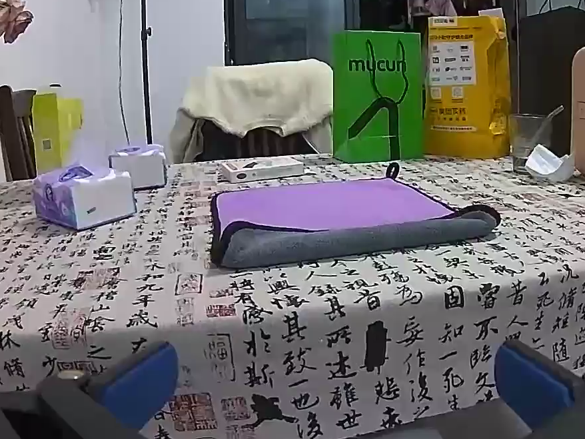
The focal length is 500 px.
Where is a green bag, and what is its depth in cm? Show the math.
Position in the image: (378, 89)
Edge pixels: (334, 96), (422, 96)
Size in the image = 422 - 334 = 88 px
Actual size ~ 18.4 cm
Distance from the camera = focal length * actual size / size in the image = 500 * 18.4 / 88 = 104.5 cm
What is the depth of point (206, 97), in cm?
168.1
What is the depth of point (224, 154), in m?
1.773
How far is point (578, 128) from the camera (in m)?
0.787
